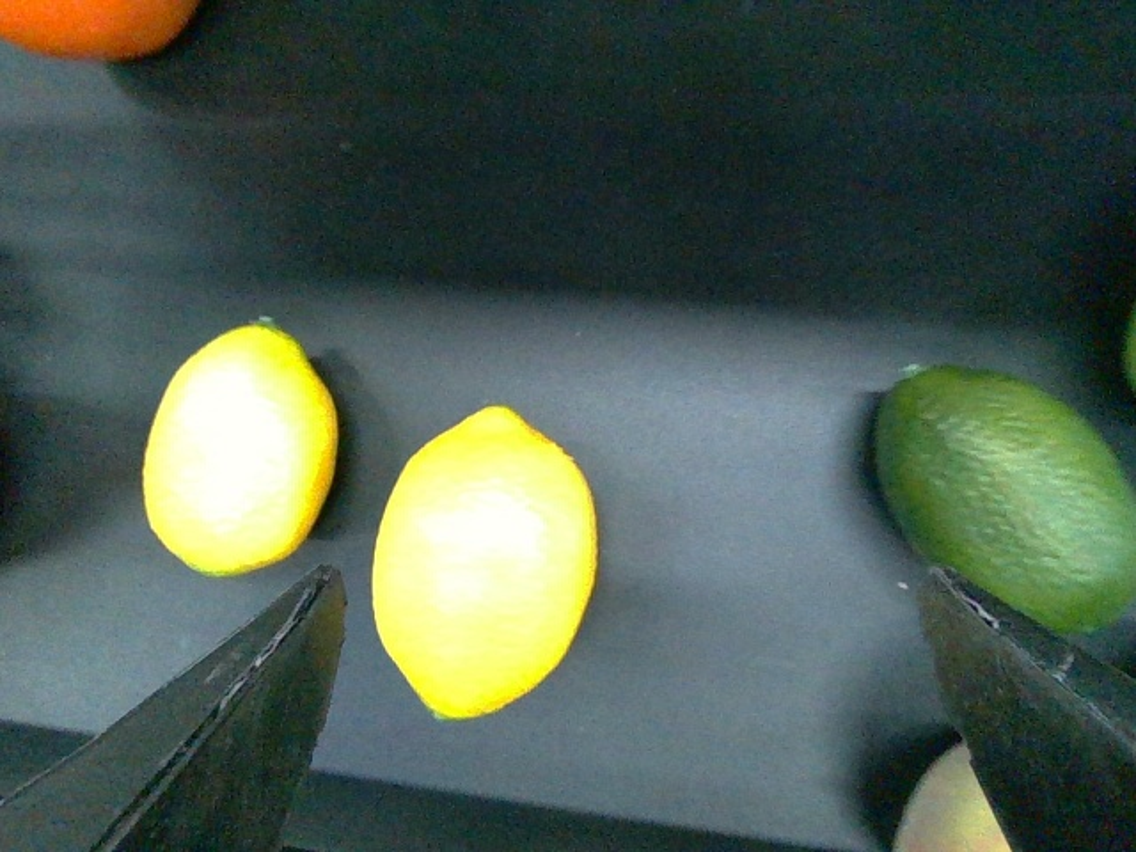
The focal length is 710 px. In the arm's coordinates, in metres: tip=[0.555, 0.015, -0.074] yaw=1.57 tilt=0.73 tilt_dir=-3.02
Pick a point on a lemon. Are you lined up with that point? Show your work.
Lemon: pixel (483, 560)
Going straight down, the gripper lands at: (630, 584)
Gap right in the picture ≈ -0.040 m
Gap up in the picture ≈ 0.006 m
Picture right, in the arm's axes = (cos(yaw), sin(yaw)) = (cos(1.57), sin(1.57)) = (0.001, 1.000)
Picture up, in the arm's axes = (-sin(yaw), cos(yaw)) = (-1.000, 0.001)
Move = gap right · picture right + gap up · picture up = -0.040 · (0.001, 1.000) + 0.006 · (-1.000, 0.001) = (-0.006, -0.040) m
Target = tip + move = (0.555, 0.015) + (-0.006, -0.040) = (0.549, -0.025) m
Distance to move = √((-0.006)² + (-0.040)²) = 0.040 m
Lined up (within 0.02 m)? 0.040 ≥ 0.02, so no
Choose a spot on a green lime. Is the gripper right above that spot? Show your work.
Green lime: pixel (1003, 499)
Going straight down, the gripper lands at: (630, 584)
Gap right in the picture ≈ 0.099 m
Gap up in the picture ≈ 0.024 m
Picture right, in the arm's axes = (cos(yaw), sin(yaw)) = (cos(1.57), sin(1.57)) = (0.001, 1.000)
Picture up, in the arm's axes = (-sin(yaw), cos(yaw)) = (-1.000, 0.001)
Move = gap right · picture right + gap up · picture up = 0.099 · (0.001, 1.000) + 0.024 · (-1.000, 0.001) = (-0.024, 0.099) m
Target = tip + move = (0.555, 0.015) + (-0.024, 0.099) = (0.531, 0.114) m
Distance to move = √((-0.024)² + 0.099²) = 0.102 m
Lined up (within 0.02 m)? 0.102 ≥ 0.02, so no
